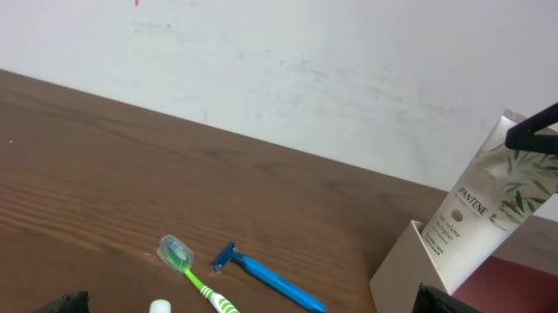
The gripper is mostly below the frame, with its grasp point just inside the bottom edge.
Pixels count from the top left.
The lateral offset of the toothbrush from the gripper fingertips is 6.6 centimetres left.
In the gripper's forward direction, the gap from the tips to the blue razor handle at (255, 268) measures 18.8 centimetres.
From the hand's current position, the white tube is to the right.
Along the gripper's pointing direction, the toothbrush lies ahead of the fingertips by 18.5 centimetres.
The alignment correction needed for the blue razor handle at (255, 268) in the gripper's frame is 1.0 centimetres right and 14.2 centimetres down.
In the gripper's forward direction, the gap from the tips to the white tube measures 14.6 centimetres.
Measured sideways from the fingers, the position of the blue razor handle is 1.0 centimetres right.
